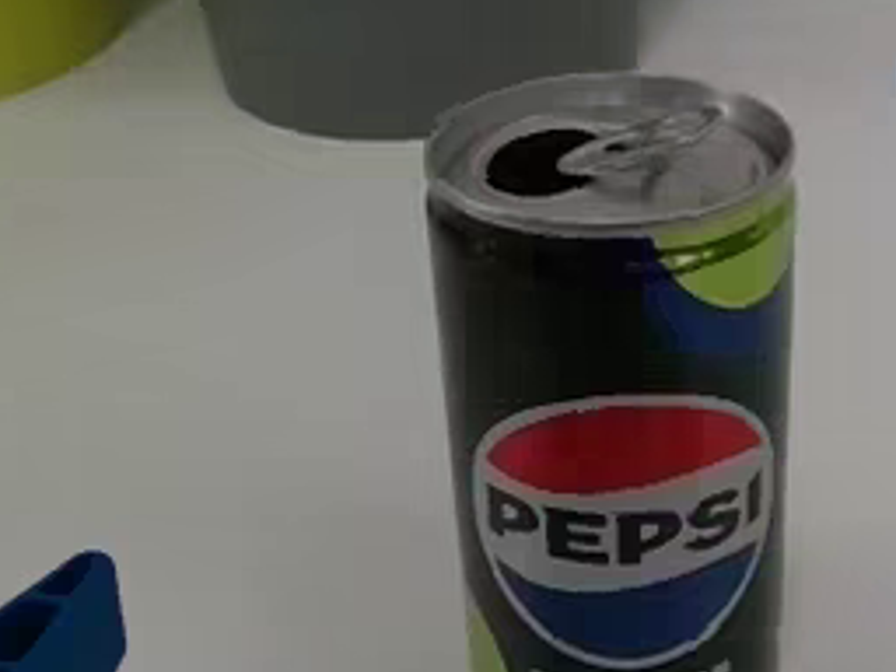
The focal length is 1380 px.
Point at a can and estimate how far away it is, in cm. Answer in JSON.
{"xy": [614, 306], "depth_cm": 17.6}
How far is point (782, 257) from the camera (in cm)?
18.8
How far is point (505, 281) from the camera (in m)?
0.178
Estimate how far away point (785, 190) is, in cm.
18.6
